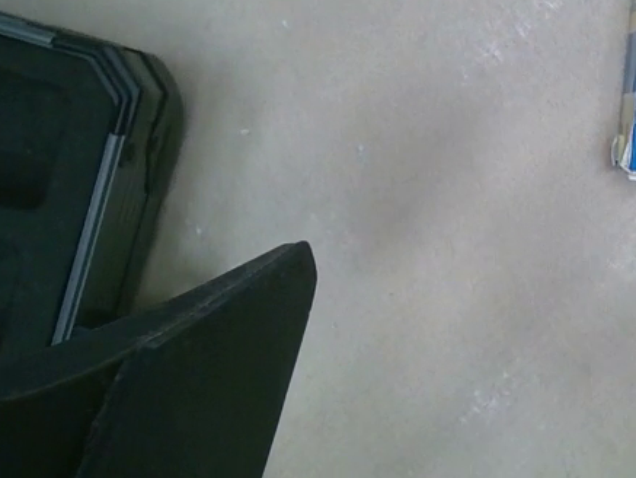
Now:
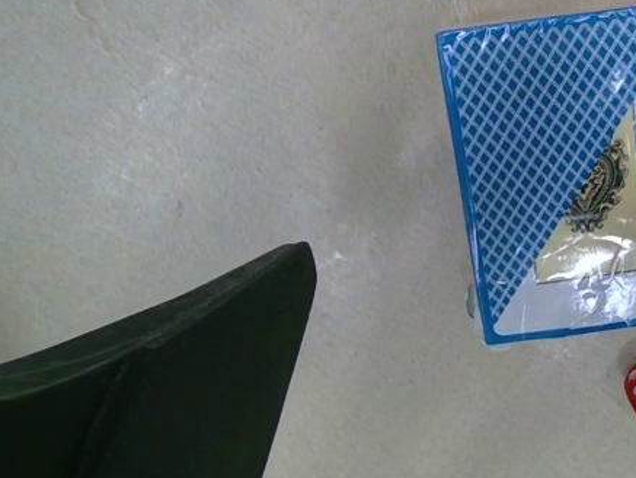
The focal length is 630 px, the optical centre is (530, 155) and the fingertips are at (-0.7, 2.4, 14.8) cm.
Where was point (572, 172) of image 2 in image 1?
out of view
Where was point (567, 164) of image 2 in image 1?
out of view
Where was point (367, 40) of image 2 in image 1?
out of view
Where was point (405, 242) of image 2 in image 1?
[572, 99]
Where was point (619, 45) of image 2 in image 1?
out of view
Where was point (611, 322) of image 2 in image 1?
out of view
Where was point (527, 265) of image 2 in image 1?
out of view
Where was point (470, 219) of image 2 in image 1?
out of view
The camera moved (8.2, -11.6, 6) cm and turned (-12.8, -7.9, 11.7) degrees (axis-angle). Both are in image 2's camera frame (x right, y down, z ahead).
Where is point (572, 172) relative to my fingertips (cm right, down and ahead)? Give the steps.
Match in image 1: out of view, so can't triangulate
Depth by eye ≈ 16.8 cm
Right of the camera = (x − centre x) × depth / focal length = (572 − 530) × 16.8 / 630 = 1.1 cm
Down from the camera = (y − centre y) × depth / focal length = (172 − 155) × 16.8 / 630 = 0.5 cm
Offset = (right, down, depth) − fingertips = (1.1, 0.5, 16.8) − (-0.7, 2.4, 14.8) = (1.8, -1.9, 2.0) cm
Between the fingers? no
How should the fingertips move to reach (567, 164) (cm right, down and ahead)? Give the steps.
Match in image 1: out of view, so can't triangulate
Depth by eye ≈ 16.7 cm
Right of the camera = (x − centre x) × depth / focal length = (567 − 530) × 16.7 / 630 = 1.0 cm
Down from the camera = (y − centre y) × depth / focal length = (164 − 155) × 16.7 / 630 = 0.2 cm
Offset = (right, down, depth) − fingertips = (1.0, 0.2, 16.7) − (-0.7, 2.4, 14.8) = (1.7, -2.2, 1.9) cm
Between the fingers? no
